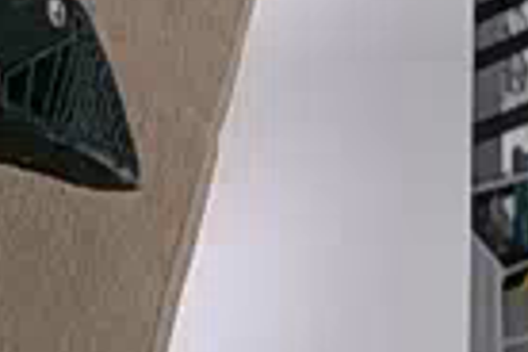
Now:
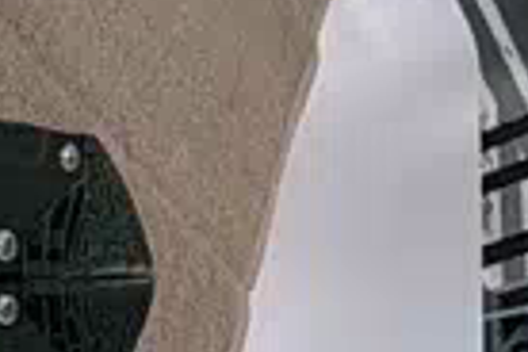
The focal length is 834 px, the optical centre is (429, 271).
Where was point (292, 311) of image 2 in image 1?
[271, 145]
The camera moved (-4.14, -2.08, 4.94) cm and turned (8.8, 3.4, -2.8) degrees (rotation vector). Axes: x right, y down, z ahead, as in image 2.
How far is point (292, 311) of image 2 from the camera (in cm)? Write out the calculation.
Match in image 1: (271, 145)
Lens distortion: small
Corrected for the turn = (271, 145) rotated by (-8.8, -3.4, 2.8) degrees = (225, 264)
Disparity in x = 225 - 292 = -67 px
Pixels from centre = 225 - 429 = -204 px
Depth = (focal length · move right - pixels from centre · move ahead) / disparity = (834 · (-4.14) - (-204) · 4.94) / (-67) = (-3452.76 - (-1007.76)) / (-67) = -2445 / (-67) = 36.5 cm
